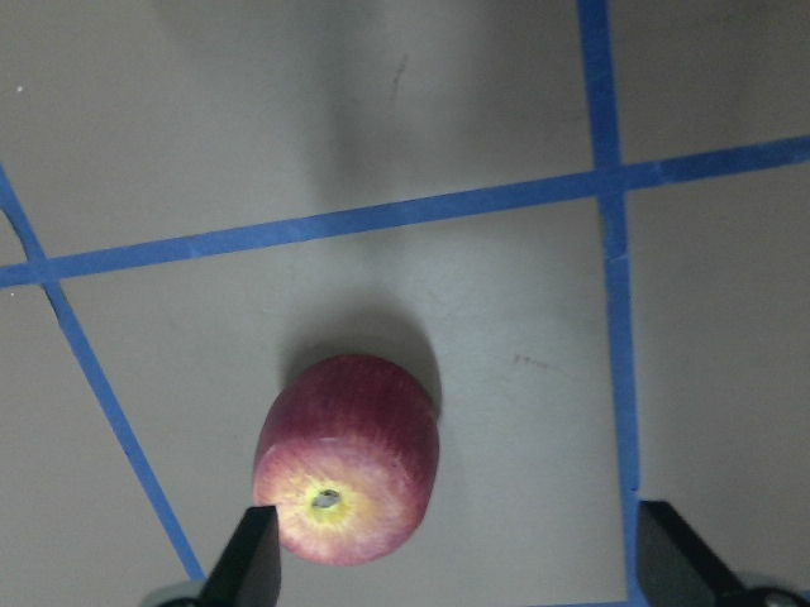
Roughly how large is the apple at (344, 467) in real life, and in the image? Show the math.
Actual span ≈ 8.2 cm
Endpoints: (321, 562), (373, 356)
Span in pixels = √((373 − 321)² + (562 − 356)²) = 212 px
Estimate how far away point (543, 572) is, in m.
0.30
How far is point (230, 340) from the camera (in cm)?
25.2
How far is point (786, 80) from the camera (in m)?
0.19
